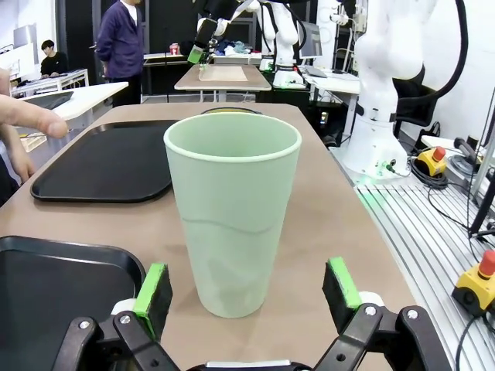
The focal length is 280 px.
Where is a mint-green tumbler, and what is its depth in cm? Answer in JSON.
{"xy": [233, 161], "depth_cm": 14.0}
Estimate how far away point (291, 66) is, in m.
1.702
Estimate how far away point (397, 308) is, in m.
0.238
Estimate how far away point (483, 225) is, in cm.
52.8
